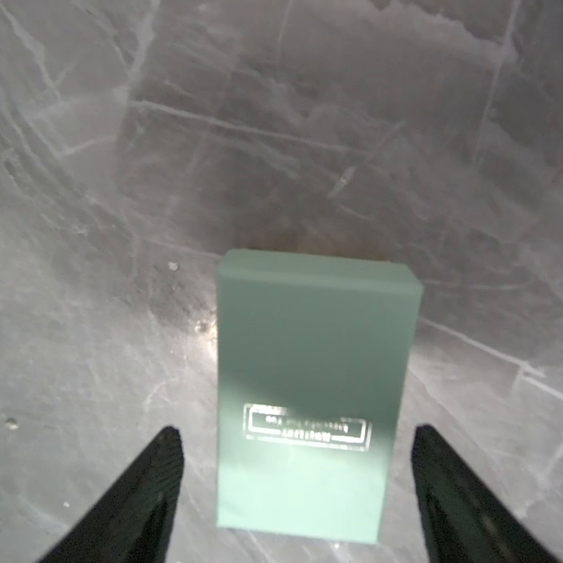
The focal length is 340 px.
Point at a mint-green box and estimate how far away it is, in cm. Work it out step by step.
Pixel: (311, 356)
Edges: (217, 387), (400, 405)
Apparent span = sqrt((400 - 217)**2 + (405 - 387)**2) = 184 px
Physical span ~ 4.9 cm
Depth = focal length * physical span / apparent span = 340 * 4.9 / 184 = 9.1 cm
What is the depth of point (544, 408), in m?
0.122
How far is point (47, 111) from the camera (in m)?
0.103
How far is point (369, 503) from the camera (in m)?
0.098
